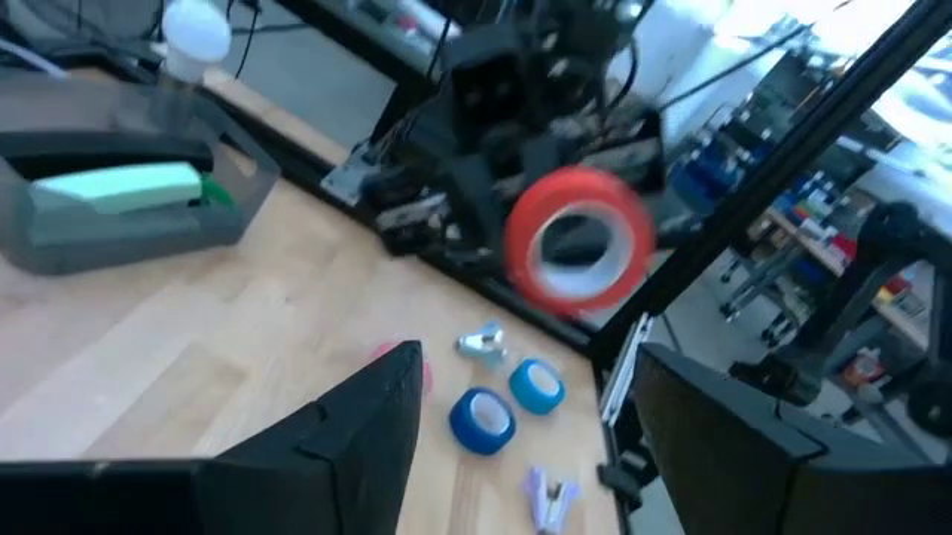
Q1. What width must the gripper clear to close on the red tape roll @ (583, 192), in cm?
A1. roughly 6 centimeters

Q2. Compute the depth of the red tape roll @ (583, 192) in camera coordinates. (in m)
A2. roughly 0.20 meters

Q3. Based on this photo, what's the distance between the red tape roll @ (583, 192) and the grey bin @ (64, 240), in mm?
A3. roughly 352 millimeters

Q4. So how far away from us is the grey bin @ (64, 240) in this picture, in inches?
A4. roughly 13 inches

